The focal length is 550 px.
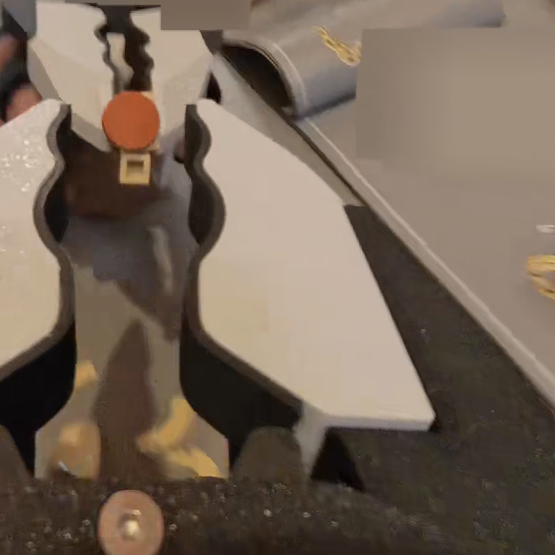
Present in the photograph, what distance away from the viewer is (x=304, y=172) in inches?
4.17

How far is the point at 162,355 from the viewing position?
0.245 meters

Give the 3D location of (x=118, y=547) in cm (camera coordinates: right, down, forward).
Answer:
(-1.6, 2.4, 5.7)

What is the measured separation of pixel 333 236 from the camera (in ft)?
0.309

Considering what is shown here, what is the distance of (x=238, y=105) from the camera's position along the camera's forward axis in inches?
13.32

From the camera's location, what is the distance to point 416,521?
0.204 feet

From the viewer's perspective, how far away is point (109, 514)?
0.055m

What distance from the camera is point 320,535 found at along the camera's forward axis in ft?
0.193

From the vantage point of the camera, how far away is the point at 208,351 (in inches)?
2.93

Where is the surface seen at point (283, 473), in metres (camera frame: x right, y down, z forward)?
(-0.001, 0.019, 0.065)

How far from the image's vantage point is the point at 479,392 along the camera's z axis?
7.9 cm
